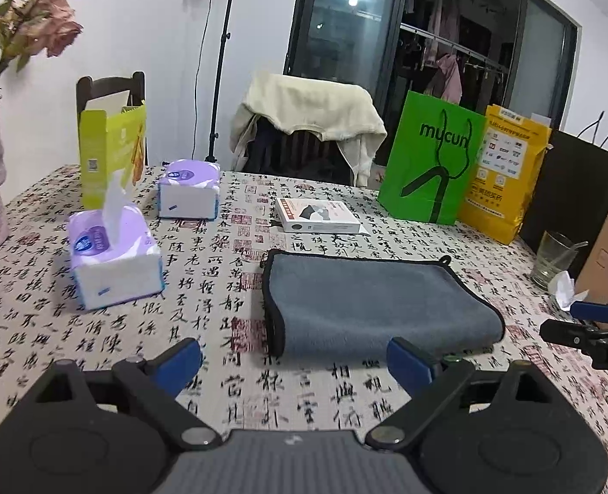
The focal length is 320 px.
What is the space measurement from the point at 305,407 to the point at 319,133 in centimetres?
128.6

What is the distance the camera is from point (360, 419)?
24.6cm

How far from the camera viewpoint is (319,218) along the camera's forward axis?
0.53m

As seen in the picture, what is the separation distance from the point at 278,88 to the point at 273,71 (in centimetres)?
56.8

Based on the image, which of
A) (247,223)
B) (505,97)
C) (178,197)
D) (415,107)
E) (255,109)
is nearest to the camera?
(178,197)

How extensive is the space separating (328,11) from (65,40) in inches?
76.00

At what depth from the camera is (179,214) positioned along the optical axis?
486 mm

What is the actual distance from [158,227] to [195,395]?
0.30 meters

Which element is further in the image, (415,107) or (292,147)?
(292,147)

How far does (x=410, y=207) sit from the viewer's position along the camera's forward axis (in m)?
0.66

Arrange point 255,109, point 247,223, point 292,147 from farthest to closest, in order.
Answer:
1. point 292,147
2. point 255,109
3. point 247,223

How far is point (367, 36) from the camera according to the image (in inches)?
69.40

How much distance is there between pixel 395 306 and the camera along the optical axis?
36.7 centimetres

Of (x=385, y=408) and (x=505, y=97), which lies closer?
(x=385, y=408)

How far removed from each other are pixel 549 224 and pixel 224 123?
160.2cm

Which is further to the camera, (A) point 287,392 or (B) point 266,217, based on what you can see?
(B) point 266,217

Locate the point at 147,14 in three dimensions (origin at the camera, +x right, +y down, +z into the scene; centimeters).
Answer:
(-58.6, -90.1, 88.9)

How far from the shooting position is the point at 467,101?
278.8 centimetres

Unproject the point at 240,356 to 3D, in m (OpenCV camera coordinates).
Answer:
(-0.059, 0.102, 0.286)

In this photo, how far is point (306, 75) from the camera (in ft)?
6.12

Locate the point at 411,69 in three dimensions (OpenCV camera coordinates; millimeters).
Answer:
(1087, -1803, 2786)

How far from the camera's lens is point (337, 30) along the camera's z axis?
1.73 m

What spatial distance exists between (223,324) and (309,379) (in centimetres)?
10.6
